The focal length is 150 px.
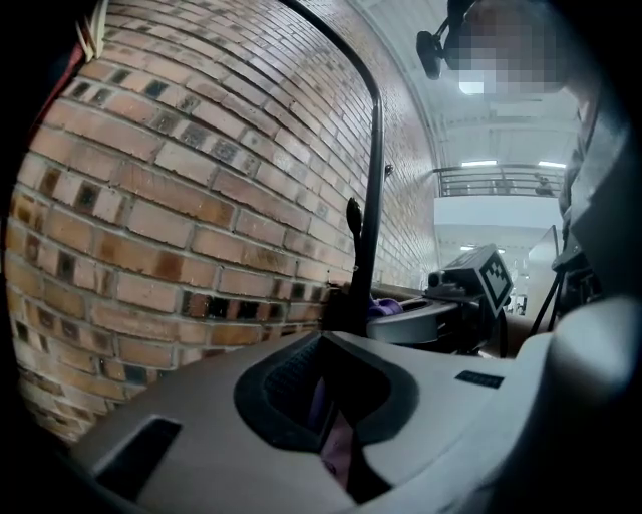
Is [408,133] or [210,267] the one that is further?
[408,133]

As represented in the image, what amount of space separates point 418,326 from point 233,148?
433mm

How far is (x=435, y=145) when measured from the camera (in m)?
3.28

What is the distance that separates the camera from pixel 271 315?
0.35 m

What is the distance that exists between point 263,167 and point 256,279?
25.8 centimetres

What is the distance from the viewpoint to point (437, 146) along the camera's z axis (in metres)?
3.37

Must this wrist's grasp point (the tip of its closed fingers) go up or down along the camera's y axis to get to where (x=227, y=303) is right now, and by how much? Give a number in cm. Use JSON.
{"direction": "down", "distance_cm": 4.4}

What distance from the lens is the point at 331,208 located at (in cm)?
47.6

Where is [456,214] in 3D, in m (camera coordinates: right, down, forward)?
(2.840, -0.901, 2.533)

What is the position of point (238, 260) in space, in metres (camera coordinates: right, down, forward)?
(-0.175, 0.008, 0.291)

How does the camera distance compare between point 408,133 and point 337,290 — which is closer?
point 337,290

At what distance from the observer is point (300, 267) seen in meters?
0.41

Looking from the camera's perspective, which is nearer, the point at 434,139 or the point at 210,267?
the point at 210,267

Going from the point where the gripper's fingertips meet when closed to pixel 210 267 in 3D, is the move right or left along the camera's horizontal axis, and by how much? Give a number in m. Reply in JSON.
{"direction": "left", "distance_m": 0.224}

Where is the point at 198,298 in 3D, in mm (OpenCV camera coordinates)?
(-239, 80, 238)

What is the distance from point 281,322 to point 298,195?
0.34 meters

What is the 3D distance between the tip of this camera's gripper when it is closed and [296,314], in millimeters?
330

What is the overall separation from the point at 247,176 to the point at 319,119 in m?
0.34

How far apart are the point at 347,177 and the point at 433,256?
353.6 centimetres

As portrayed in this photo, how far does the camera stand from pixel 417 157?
154.1cm

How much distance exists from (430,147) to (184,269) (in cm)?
522.8

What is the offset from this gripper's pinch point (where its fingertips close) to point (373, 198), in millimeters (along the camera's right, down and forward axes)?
(65, -137, 93)

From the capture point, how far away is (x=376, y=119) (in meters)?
0.23

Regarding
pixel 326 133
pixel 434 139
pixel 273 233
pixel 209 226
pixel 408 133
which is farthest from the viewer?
pixel 434 139

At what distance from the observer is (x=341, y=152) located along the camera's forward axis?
0.49 m

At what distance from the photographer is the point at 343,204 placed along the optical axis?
51.7 cm

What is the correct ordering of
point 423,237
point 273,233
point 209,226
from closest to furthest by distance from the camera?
point 209,226
point 273,233
point 423,237
